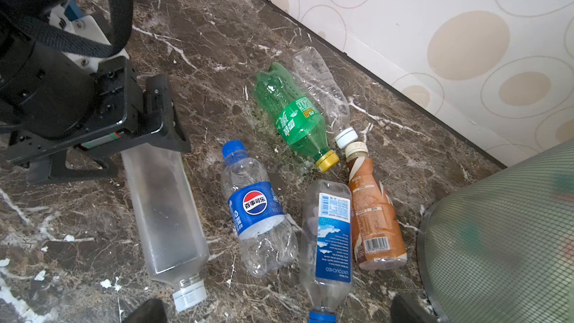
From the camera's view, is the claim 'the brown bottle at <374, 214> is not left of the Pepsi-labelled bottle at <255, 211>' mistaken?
no
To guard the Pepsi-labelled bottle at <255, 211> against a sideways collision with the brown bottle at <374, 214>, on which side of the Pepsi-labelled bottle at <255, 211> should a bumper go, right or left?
right
